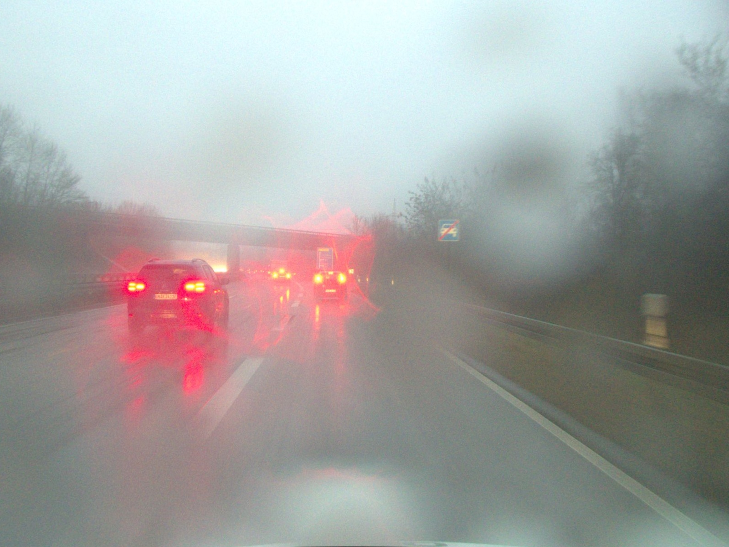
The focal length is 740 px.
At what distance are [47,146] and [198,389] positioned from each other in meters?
11.3

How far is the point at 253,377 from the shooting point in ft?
33.9

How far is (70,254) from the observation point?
22.5 metres

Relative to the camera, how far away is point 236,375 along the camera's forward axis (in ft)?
34.0

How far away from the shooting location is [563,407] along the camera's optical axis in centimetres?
847

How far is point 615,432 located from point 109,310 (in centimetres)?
1071

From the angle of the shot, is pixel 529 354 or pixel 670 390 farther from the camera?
pixel 529 354

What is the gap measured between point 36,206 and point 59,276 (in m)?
2.12

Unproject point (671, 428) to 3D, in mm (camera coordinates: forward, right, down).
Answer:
(7454, 3082, 1479)

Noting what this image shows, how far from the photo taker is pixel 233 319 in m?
14.9

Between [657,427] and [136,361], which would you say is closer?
[657,427]

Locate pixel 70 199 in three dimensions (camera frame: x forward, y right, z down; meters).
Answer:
(22.56, -9.08, -2.17)

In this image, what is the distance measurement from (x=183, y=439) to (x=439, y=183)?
1621 cm

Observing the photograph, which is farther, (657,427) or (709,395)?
(709,395)

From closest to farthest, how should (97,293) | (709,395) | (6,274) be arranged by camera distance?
(709,395), (97,293), (6,274)

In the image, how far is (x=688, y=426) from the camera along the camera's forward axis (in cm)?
715

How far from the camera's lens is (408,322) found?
71.3 ft

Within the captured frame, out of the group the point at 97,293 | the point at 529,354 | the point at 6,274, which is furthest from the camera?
the point at 6,274

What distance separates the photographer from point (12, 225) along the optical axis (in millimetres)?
21888

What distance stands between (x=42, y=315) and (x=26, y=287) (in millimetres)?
948

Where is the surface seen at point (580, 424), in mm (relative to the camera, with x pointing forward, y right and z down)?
(7556, 2198, 1467)

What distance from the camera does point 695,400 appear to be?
826 centimetres

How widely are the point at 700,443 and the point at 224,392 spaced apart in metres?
5.17
